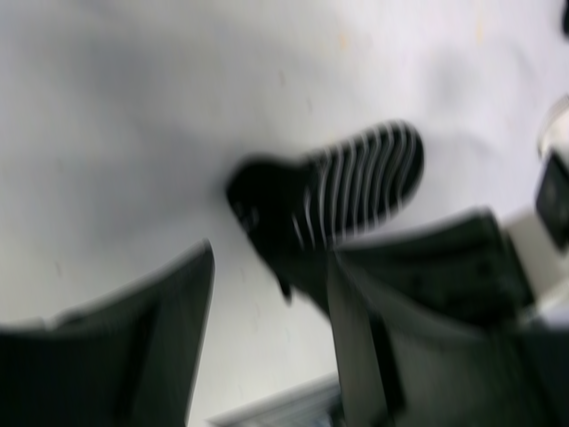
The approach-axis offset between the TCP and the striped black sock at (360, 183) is 9.9 centimetres.
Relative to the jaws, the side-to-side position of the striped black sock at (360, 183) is 6.1 centimetres to the right.
